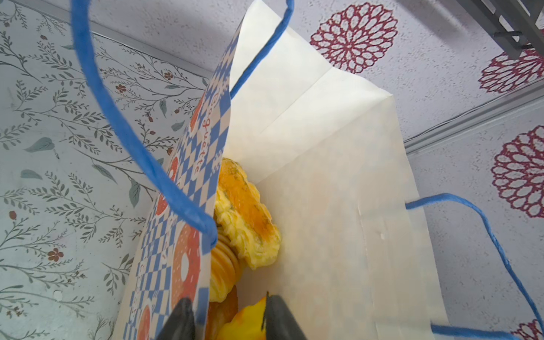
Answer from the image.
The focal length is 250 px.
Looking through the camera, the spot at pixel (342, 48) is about 0.53 meters away.
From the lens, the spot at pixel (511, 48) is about 0.44 meters away.
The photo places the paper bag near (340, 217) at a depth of 0.25 meters.
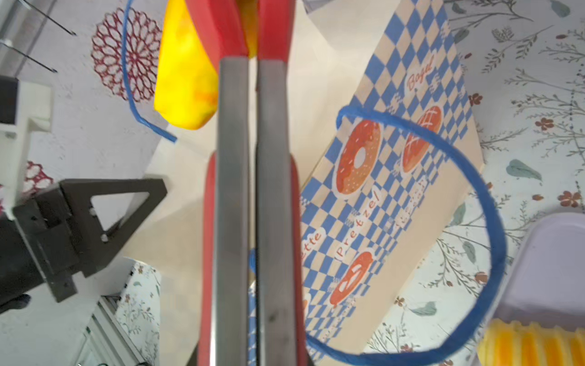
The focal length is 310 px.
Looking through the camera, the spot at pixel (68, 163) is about 0.54 meters away.
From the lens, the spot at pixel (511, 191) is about 0.37 meters away.
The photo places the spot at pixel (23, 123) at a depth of 0.18 meters.
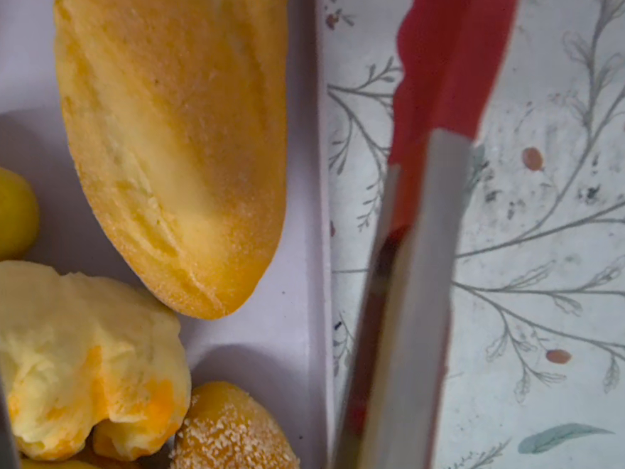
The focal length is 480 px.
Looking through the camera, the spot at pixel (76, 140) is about 0.13 meters away.
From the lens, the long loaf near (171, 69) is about 0.12 meters away.
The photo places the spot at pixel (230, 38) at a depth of 0.12 meters.
